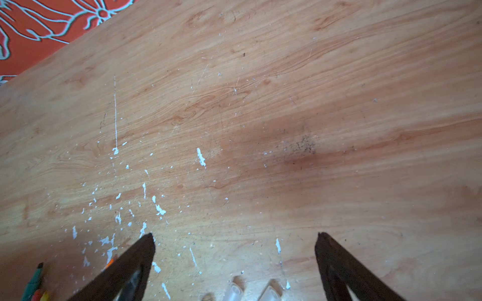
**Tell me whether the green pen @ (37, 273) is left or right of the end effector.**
left

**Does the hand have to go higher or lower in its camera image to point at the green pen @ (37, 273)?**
down

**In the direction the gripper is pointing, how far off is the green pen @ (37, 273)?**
9.8 cm

